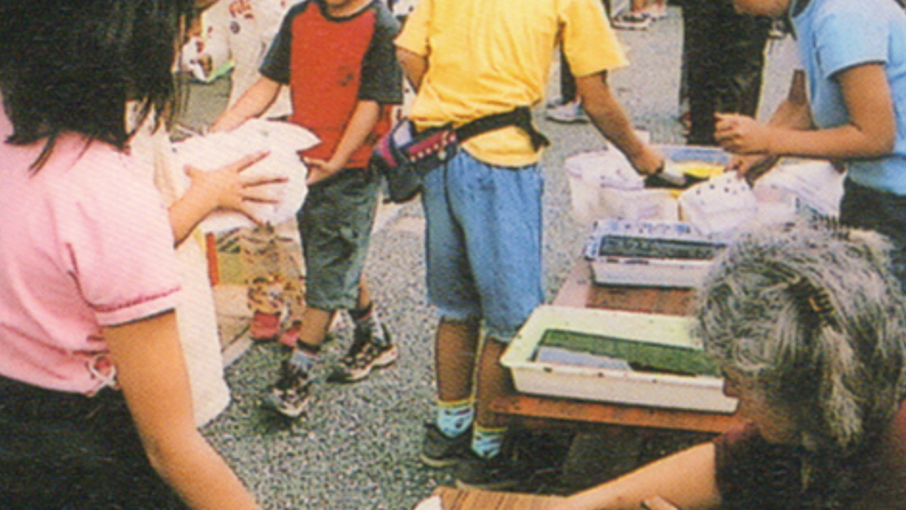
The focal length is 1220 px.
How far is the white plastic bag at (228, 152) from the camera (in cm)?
208.2
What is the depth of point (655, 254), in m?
3.293
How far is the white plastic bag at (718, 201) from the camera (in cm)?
359.6
